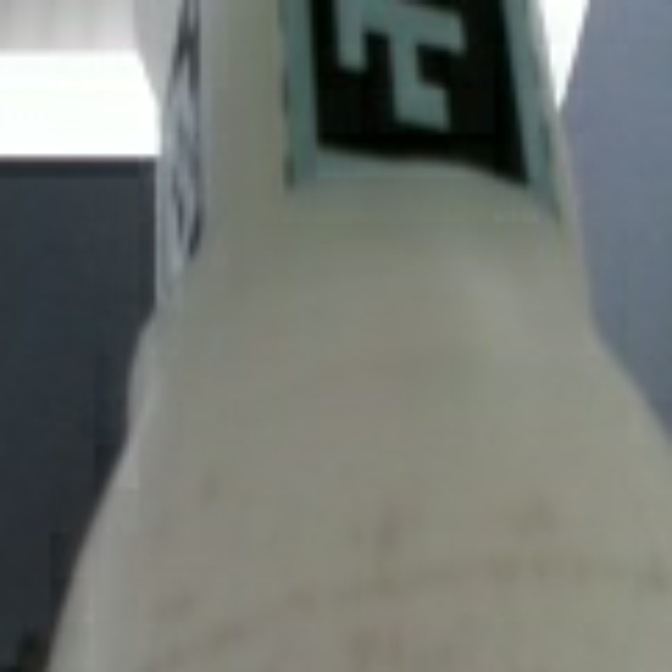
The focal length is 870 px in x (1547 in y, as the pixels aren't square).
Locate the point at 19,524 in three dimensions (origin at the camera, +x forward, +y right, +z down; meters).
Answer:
(0.373, -0.134, 0.045)

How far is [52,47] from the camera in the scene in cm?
20.6

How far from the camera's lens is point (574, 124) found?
27.6cm

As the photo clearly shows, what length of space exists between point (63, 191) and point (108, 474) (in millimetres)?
102

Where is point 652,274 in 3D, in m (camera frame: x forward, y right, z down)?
(0.317, 0.114, -0.012)

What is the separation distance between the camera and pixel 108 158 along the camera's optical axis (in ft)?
0.88

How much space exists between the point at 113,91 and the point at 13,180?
7.4 cm

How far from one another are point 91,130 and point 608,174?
16.6 cm

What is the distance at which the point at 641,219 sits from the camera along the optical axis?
30.1 cm

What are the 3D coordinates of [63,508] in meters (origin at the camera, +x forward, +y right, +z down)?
(0.368, -0.114, 0.040)

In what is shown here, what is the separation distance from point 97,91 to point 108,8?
0.46 inches

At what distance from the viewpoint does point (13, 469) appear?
352 mm

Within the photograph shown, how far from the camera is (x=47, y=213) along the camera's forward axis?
10.98 inches

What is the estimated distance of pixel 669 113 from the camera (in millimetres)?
276

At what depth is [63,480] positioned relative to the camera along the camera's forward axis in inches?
14.12

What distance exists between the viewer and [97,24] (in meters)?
0.21
